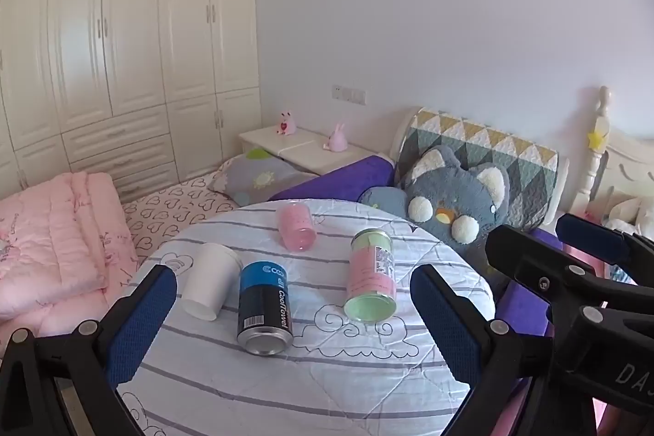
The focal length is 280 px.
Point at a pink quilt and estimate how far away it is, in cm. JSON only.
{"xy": [66, 265], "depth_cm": 62.9}
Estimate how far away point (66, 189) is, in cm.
101.8
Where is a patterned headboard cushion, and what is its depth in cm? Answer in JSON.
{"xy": [531, 166], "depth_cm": 72.4}
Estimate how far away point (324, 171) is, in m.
1.346
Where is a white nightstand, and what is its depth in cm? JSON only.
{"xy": [301, 149], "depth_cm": 160.8}
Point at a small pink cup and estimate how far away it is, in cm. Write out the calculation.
Location: (296, 228)
Endpoints: (288, 201), (303, 250)
Span in pixels = √((303 - 288)² + (250 - 201)²) = 51 px
Physical span ≈ 8.6 cm
Depth = focal length · physical span / span in pixels = 280 · 8.6 / 51 = 47.2 cm
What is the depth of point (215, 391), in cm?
24.5
